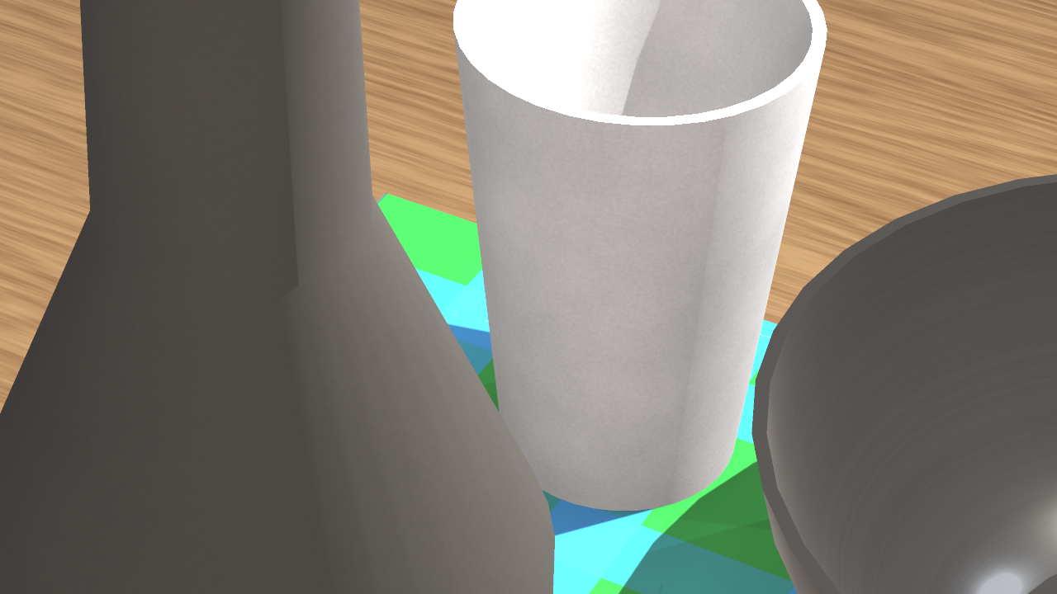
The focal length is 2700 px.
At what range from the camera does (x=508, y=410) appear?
0.621 metres

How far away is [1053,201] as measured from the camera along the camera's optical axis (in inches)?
23.99

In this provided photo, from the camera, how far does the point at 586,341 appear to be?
585 millimetres

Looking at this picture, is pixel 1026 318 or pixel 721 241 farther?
pixel 1026 318

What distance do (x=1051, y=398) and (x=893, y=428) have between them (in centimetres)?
4.4

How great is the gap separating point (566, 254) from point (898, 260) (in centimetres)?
7.8

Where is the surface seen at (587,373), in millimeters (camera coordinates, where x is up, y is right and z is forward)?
(-17, 13, 592)

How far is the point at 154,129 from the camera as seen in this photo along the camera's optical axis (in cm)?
28.3

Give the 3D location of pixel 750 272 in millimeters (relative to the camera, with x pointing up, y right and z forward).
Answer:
(5, 48, 584)

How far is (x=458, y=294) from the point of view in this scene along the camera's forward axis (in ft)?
2.244

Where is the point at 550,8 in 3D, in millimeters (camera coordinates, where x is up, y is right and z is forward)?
(65, 5, 605)

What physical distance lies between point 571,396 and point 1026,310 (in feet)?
0.352

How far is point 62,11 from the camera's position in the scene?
2070mm

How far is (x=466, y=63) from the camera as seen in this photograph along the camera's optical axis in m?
0.562

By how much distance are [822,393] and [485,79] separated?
100 millimetres

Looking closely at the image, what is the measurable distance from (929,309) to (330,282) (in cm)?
32.5

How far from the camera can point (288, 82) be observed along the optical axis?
0.923 feet

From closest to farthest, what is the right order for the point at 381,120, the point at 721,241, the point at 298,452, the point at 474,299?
the point at 298,452
the point at 721,241
the point at 474,299
the point at 381,120

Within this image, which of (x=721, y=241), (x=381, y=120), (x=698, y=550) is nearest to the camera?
(x=721, y=241)

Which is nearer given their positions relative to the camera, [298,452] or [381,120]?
[298,452]

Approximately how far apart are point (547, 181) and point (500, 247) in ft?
0.102

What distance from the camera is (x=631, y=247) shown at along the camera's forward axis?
0.564 m
